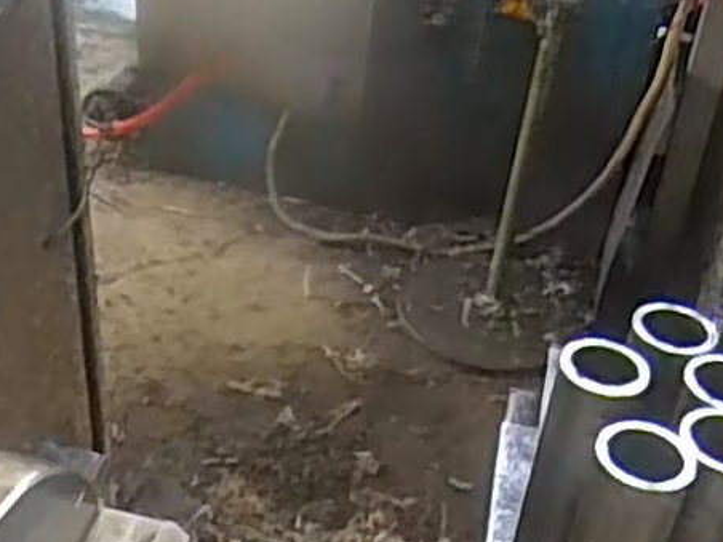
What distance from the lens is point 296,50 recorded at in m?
2.375

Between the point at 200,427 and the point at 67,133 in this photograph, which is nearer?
the point at 67,133

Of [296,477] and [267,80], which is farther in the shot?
[267,80]

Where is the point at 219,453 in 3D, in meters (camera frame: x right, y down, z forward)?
(-0.255, 0.328, 1.939)

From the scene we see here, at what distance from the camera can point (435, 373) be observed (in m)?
2.094

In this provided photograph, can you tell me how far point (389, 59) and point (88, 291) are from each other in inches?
59.68

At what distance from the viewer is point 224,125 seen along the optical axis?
2.486m

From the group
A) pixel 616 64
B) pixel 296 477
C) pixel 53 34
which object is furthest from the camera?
pixel 616 64

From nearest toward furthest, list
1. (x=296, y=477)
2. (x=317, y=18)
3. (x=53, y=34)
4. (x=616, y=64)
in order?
(x=53, y=34), (x=296, y=477), (x=616, y=64), (x=317, y=18)

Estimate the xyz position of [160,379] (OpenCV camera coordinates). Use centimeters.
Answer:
(-39.4, 21.4, 212.4)

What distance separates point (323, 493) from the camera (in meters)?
1.865

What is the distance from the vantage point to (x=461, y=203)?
2.479m

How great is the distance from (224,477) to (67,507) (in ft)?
4.598

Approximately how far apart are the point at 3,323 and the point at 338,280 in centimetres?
156.8

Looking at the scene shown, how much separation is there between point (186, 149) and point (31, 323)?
5.807ft

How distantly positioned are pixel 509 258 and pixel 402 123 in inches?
14.87

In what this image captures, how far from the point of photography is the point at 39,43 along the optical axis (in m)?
0.780

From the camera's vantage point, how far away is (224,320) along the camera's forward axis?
2.243 meters

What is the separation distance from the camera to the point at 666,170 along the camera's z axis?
222.8cm

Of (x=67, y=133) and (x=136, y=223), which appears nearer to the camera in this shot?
(x=67, y=133)

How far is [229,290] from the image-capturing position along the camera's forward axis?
232.6cm

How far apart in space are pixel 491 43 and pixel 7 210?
1663mm

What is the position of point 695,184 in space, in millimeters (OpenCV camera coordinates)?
(680, -175, 2224)
